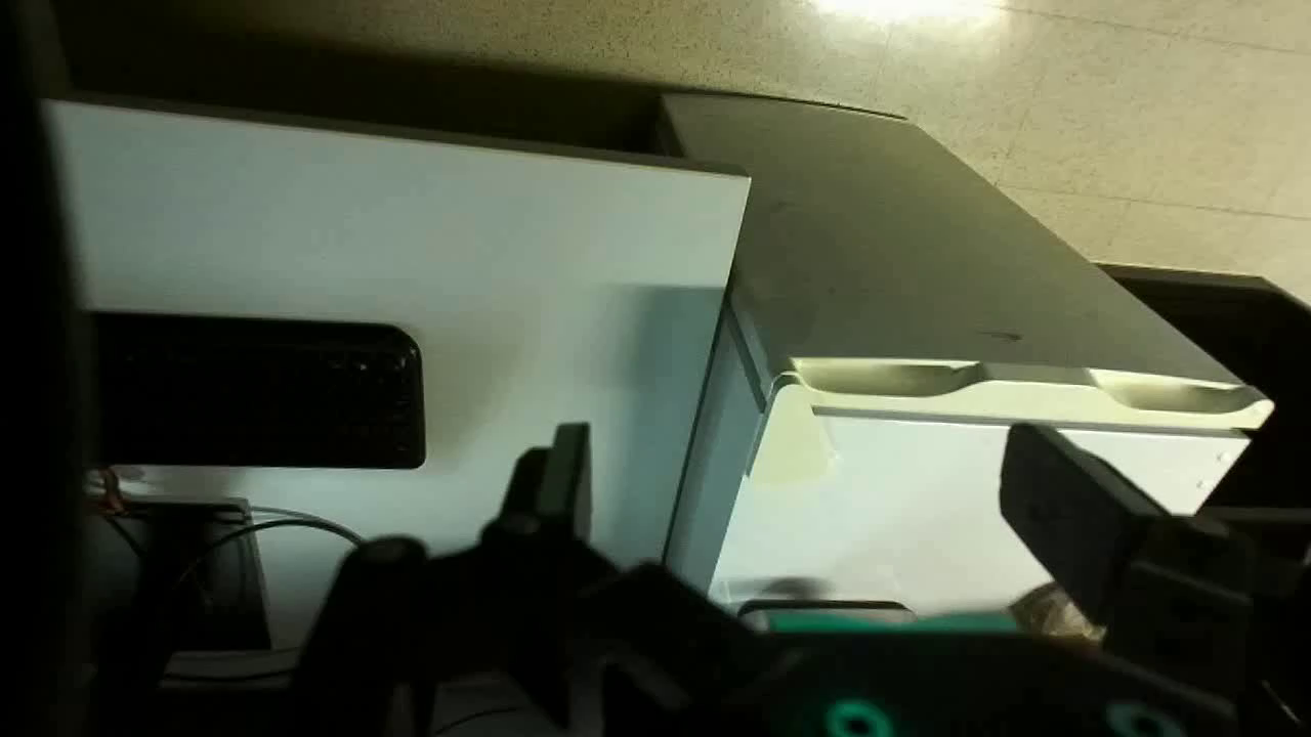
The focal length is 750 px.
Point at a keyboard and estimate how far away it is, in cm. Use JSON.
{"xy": [266, 394], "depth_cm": 75.2}
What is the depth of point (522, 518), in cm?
11.8
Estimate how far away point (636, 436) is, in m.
0.848
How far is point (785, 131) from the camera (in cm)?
126.2
